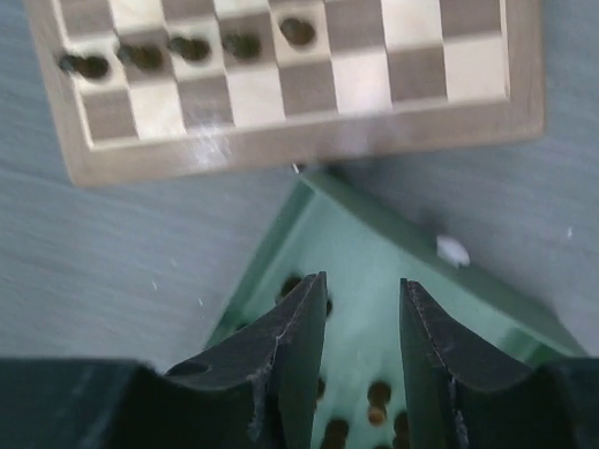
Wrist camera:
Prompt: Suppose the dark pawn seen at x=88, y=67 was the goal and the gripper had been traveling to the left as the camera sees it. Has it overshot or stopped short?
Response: stopped short

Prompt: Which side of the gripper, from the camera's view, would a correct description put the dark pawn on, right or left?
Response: left

